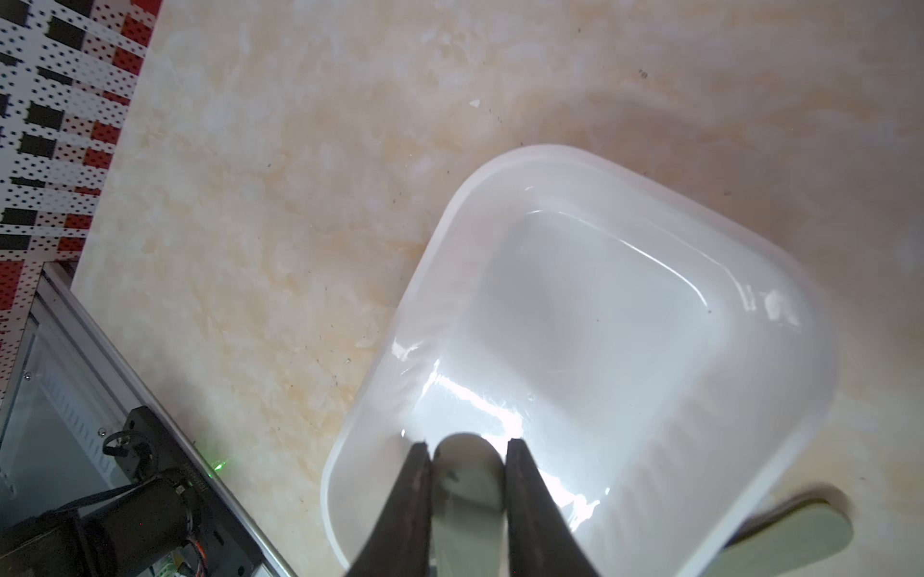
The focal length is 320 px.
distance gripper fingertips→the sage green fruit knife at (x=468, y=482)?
0.5 inches.
